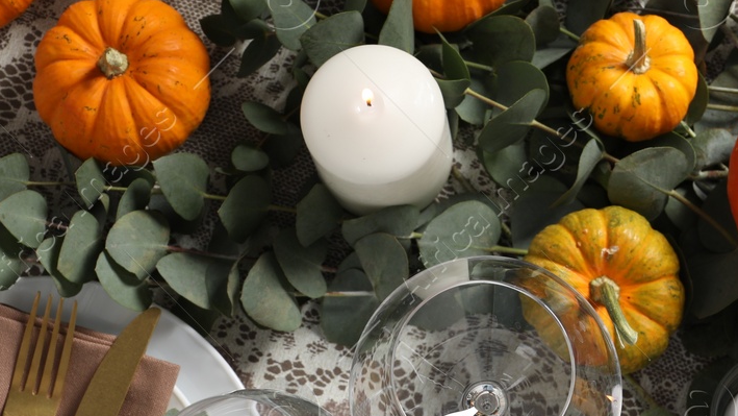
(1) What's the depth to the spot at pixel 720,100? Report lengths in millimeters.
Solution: 738 millimetres
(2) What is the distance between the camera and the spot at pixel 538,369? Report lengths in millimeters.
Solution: 620 millimetres
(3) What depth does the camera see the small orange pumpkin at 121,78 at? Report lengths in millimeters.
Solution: 704 millimetres
